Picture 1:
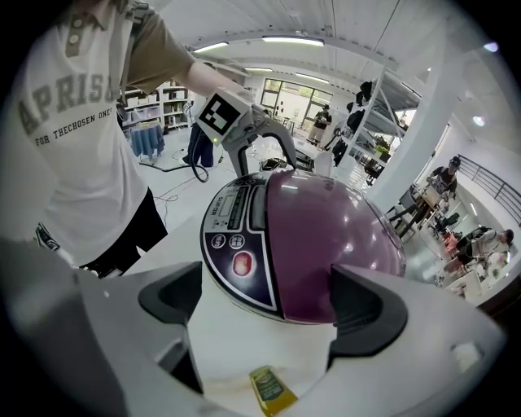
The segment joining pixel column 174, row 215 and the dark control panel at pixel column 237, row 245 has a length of one hundred fifty-one centimetres.
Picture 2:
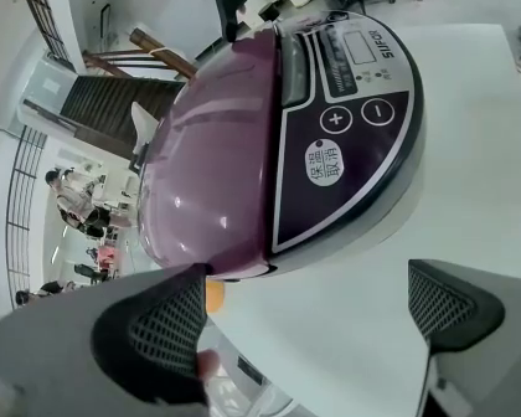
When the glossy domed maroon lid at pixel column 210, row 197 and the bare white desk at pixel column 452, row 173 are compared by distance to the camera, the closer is the glossy domed maroon lid.
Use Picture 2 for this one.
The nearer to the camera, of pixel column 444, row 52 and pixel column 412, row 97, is pixel column 412, row 97.
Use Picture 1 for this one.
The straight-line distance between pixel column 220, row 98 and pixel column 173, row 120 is four hundred sixty-four centimetres.
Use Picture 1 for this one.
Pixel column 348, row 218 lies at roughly twelve centimetres from the camera.
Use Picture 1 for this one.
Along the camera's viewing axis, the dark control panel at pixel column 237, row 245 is twelve centimetres out.
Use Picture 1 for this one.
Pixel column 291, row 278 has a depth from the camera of nine centimetres.
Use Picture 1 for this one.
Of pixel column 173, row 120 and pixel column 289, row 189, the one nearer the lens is pixel column 289, row 189.
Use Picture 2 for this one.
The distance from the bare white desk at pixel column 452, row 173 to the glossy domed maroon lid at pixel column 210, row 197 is twenty-eight centimetres.
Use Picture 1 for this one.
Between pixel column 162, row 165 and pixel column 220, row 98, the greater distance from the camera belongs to pixel column 162, row 165.
